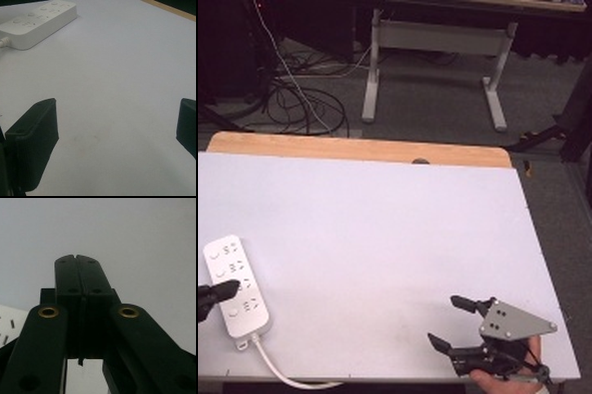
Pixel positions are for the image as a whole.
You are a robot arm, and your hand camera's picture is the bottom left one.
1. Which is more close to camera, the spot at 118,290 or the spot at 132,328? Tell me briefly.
Closer: the spot at 132,328
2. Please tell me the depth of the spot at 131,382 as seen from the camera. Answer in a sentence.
The spot at 131,382 sits about 0.07 metres away.
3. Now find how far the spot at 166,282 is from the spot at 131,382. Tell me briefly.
Somewhere around 0.22 metres.
